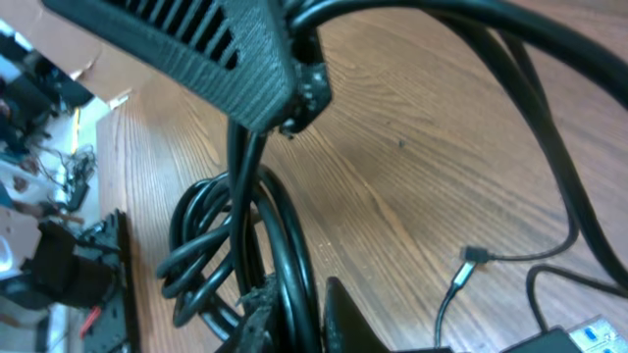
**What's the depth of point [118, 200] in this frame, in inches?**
24.1 in.

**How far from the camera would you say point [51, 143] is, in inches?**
119.8 in.

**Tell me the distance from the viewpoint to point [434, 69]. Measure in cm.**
46.8 cm.

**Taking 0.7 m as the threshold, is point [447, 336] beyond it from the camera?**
No.

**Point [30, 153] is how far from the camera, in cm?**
293.0 cm.

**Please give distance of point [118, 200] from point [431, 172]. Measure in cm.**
56.9 cm.

